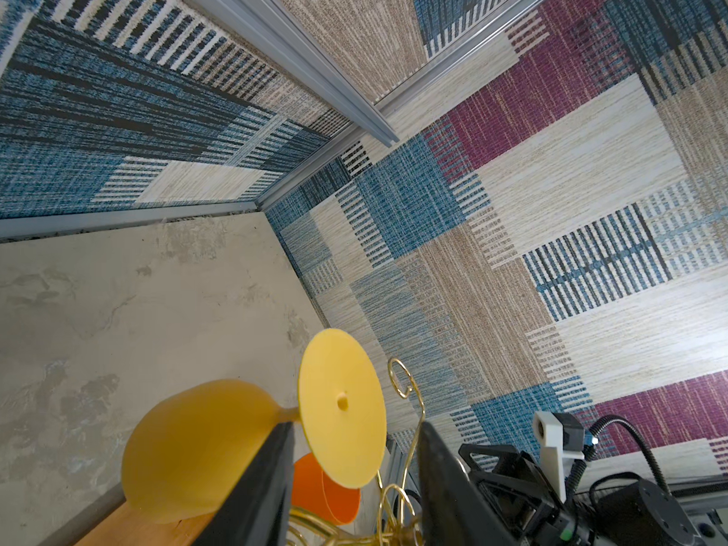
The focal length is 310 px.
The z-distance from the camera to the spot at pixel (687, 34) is 530 millimetres.
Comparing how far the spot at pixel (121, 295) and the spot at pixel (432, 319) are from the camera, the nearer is the spot at pixel (121, 295).
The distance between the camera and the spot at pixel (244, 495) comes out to 65 millimetres.
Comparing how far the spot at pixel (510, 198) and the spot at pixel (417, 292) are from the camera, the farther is the spot at pixel (417, 292).
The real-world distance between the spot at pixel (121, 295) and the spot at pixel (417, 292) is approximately 591 millimetres.
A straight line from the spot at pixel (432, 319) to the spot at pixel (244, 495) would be 745 millimetres long.
